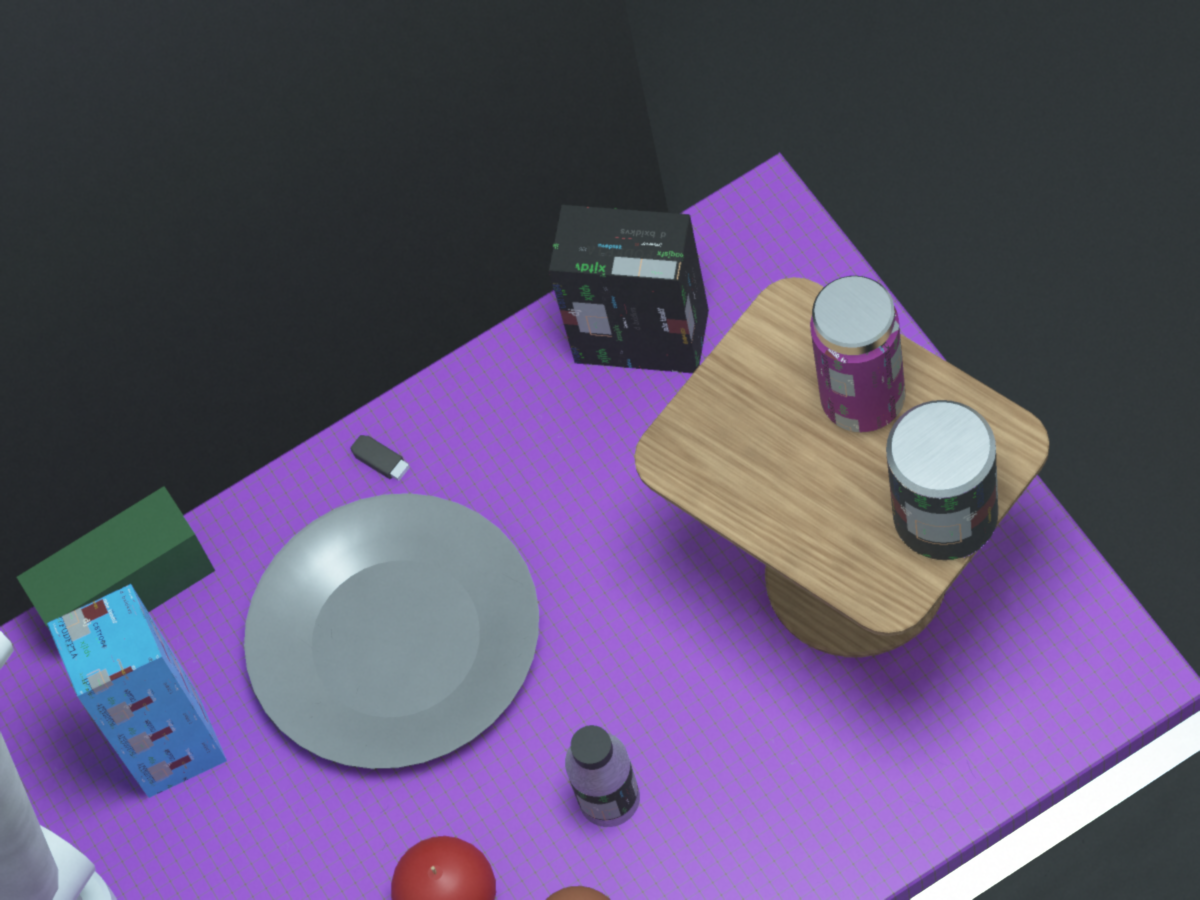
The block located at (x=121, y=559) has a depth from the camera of 8.3ft.
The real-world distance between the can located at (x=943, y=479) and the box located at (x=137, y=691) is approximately 2.0ft.
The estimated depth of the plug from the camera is 8.5ft.
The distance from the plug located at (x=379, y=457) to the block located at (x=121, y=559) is 0.7ft.
